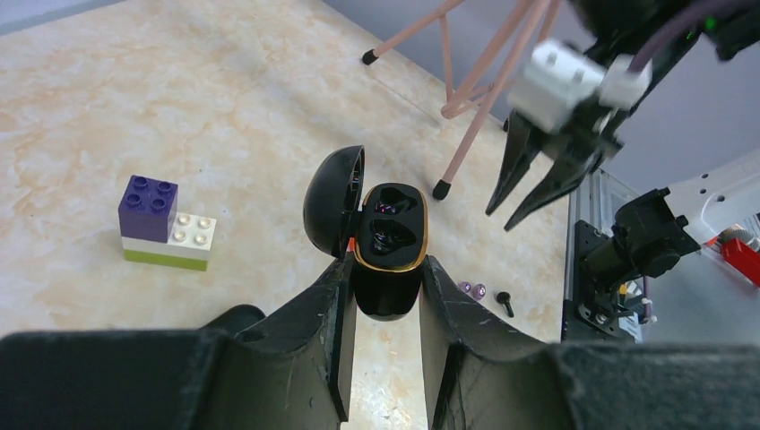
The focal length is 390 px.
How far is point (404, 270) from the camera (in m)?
0.114
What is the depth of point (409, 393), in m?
0.360
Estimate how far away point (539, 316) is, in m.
0.487
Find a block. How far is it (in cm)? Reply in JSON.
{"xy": [149, 201], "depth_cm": 28.0}
